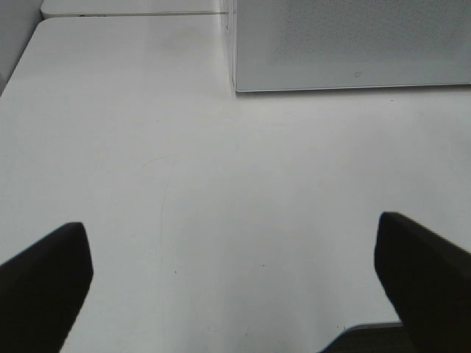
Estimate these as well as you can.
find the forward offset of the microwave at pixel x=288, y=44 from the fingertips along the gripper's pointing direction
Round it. 41 centimeters
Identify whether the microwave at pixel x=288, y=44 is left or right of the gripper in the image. right
